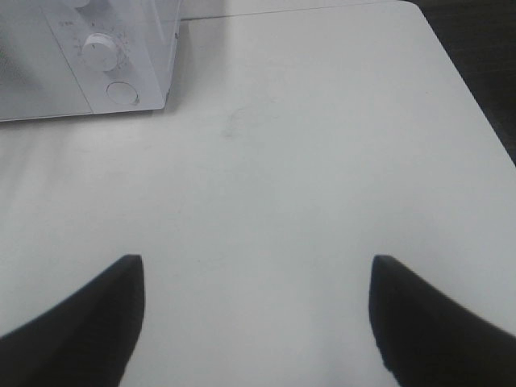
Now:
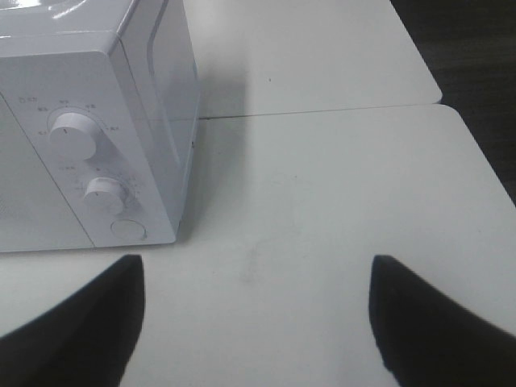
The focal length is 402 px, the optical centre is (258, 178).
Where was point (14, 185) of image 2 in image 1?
[20, 44]
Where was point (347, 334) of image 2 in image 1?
[311, 167]
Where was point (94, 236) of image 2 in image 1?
[92, 101]
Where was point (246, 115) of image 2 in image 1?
[226, 15]
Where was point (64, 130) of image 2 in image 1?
out of view
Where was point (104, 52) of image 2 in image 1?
out of view
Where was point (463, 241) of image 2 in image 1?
[413, 102]
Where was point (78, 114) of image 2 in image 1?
out of view
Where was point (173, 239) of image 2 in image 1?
[163, 105]
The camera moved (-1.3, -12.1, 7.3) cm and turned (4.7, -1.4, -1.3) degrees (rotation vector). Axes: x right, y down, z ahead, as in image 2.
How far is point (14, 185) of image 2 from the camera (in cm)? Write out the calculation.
Same point in image 1: (20, 44)
Lens distortion: small
Without the rotation = (20, 44) rotated by (-4.7, 1.4, 1.3) degrees = (41, 76)
Disparity in y = 76 − 185 = -109 px
Pixels from centre = 76 − 178 = -102 px
Depth = (focal length × move down − pixels from centre × move ahead) ÷ disparity = (402 × (-12.1) − (-102) × 7.3) ÷ (-109) = (-4864.2 − (-744.6)) ÷ (-109) = -4119.6 ÷ (-109) = 37.8 cm
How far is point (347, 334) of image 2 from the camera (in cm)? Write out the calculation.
Same point in image 1: (311, 167)
Lens distortion: small
Without the rotation = (311, 167) rotated by (-4.7, 1.4, 1.3) degrees = (321, 201)
Disparity in y = 201 − 334 = -133 px
Pixels from centre = 201 − 178 = 23 px
Depth = (focal length × move down − pixels from centre × move ahead) ÷ disparity = (402 × (-12.1) − 23 × 7.3) ÷ (-133) = (-4864.2 − 167.9) ÷ (-133) = -5032.1 ÷ (-133) = 37.8 cm
